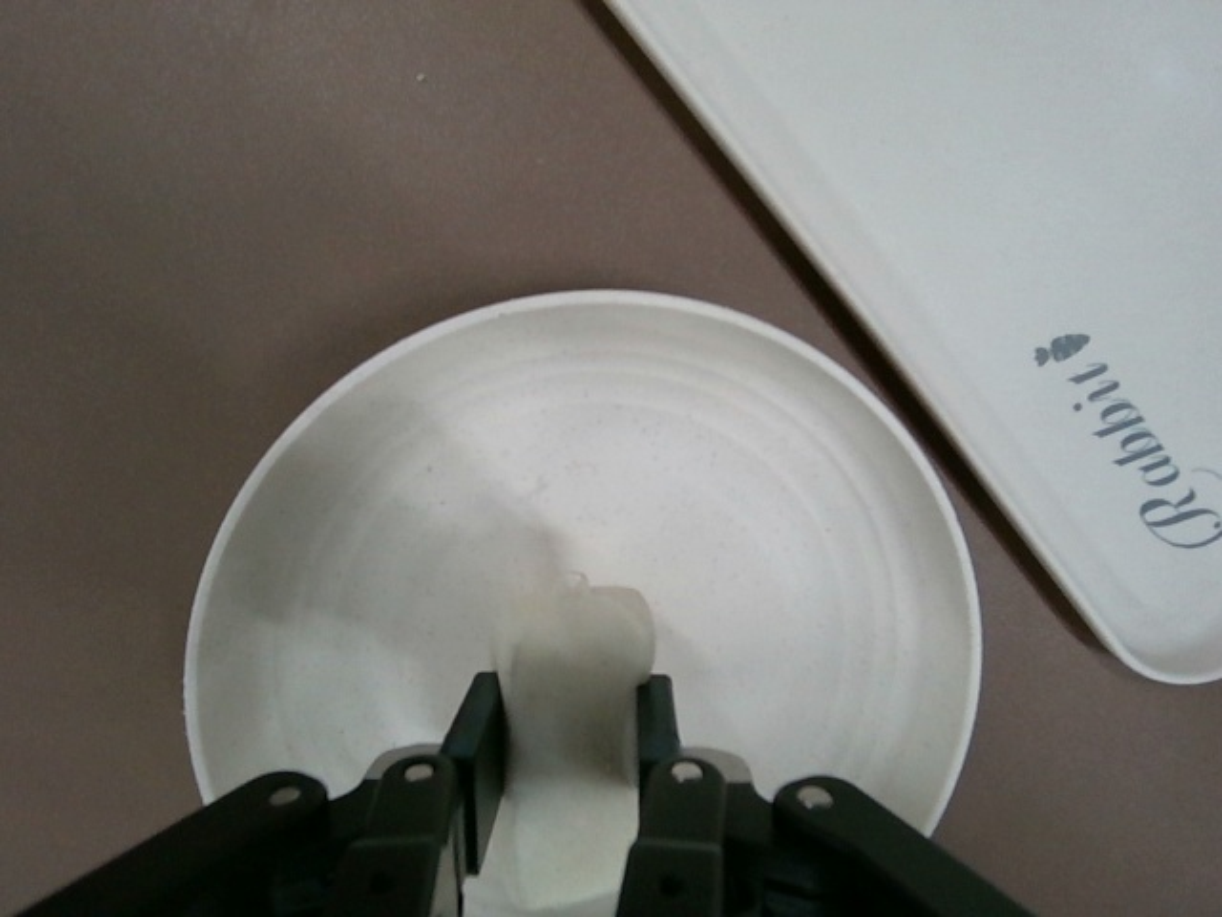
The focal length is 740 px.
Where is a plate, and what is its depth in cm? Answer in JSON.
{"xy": [655, 444], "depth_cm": 19.9}
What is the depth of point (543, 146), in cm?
18.6
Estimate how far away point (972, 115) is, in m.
0.196
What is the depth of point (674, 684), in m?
0.211
